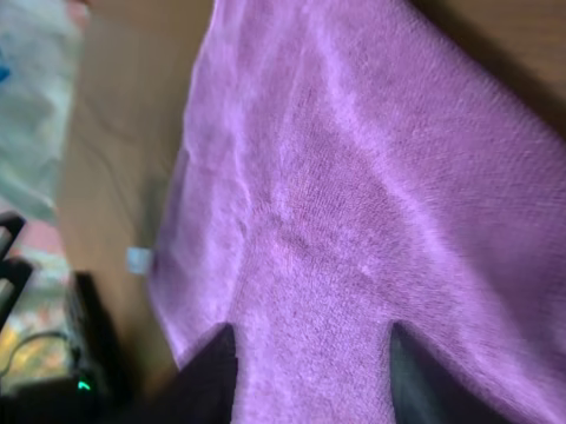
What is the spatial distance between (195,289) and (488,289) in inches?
8.26

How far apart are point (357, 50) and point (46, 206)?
1.152m

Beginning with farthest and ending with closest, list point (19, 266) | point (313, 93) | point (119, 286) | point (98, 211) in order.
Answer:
1. point (98, 211)
2. point (119, 286)
3. point (19, 266)
4. point (313, 93)

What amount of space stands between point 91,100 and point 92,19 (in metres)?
0.154

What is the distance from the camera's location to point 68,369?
400mm

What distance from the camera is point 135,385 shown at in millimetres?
363

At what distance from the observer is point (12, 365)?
420 millimetres

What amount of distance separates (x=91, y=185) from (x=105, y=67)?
0.546ft

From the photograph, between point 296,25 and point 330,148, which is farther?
point 296,25

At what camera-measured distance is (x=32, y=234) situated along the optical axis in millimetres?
1103

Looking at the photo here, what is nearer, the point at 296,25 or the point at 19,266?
the point at 296,25

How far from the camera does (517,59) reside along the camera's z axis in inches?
4.66

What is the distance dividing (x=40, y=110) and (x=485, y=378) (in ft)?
3.748

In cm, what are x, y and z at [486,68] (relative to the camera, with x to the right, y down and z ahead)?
(7.0, -4.9, 12.6)

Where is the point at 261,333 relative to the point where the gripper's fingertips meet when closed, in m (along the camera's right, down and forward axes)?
(-0.018, 0.034, 0.120)

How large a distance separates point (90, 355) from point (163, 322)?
12.9cm

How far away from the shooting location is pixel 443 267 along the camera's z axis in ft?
0.437

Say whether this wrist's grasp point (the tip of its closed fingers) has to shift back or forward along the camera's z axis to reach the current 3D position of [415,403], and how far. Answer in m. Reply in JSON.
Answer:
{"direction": "back", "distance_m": 0.030}

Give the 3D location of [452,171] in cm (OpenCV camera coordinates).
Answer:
(6.1, -1.5, 13.4)

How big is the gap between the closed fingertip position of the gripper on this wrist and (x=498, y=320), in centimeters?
6.6

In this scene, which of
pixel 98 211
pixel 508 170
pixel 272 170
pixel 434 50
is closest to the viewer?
pixel 508 170

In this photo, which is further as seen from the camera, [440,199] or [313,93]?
[313,93]

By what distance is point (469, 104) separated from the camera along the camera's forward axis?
0.426 ft

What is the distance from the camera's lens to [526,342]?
110 mm

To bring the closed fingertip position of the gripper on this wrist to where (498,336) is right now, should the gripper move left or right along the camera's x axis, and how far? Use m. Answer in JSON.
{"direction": "right", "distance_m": 0.062}

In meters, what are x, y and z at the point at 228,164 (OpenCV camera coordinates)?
(-0.036, -0.032, 0.259)

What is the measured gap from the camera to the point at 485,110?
0.125 metres
